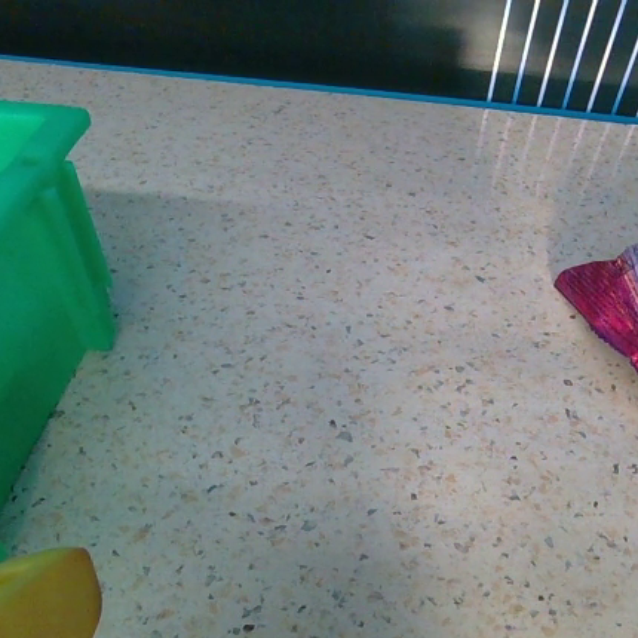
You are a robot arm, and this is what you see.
**how far sideways is the green bin at (3, 267) from the tool tip**
0.102 meters to the left

**How far forward is the green bin at (3, 267), measured from the fingertips along where the gripper points?**
0.081 meters

**Wrist camera view: which way, up or down, to aim the gripper at the green bin at (3, 267)?**
up

